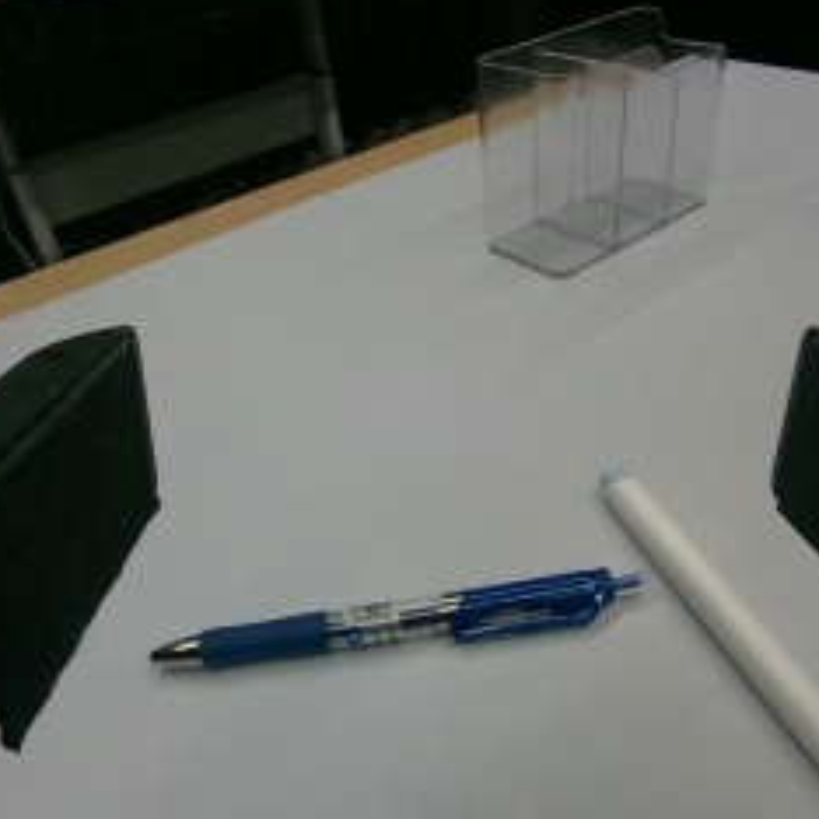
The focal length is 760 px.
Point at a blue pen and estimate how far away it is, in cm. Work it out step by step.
Location: (544, 603)
Opposite edges: (163, 664), (637, 590)
Span in pixels = sqrt((637 - 163)^2 + (664 - 590)^2) = 480 px
Actual span ≈ 14.7 cm
Depth = focal length * actual span / span in pixels = 760 * 14.7 / 480 = 23.3 cm
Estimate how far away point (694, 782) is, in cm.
18.7
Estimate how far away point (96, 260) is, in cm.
53.1
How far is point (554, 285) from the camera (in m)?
0.393
